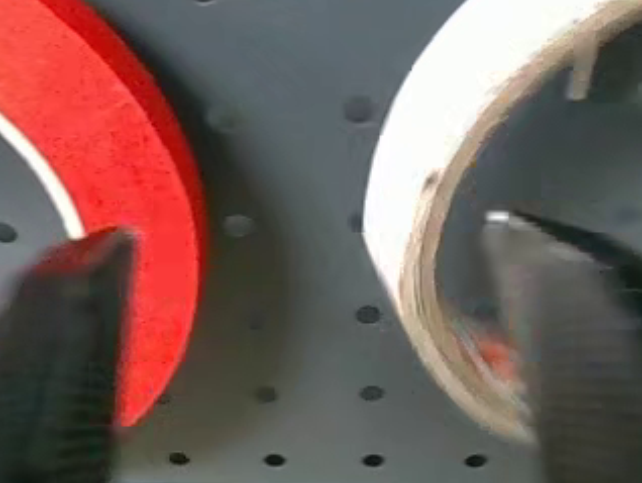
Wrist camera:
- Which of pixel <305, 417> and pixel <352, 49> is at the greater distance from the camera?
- That would be pixel <305, 417>.
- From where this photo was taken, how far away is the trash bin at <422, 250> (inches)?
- I can't find the trash bin in this picture.
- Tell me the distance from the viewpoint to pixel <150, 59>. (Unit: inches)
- Roughly 5.4 in from the viewpoint.
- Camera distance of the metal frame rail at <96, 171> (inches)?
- I'd need a view that shows the metal frame rail, and this one doesn't.
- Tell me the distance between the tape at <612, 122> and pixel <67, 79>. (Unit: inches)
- Best guess: 3.8 in.
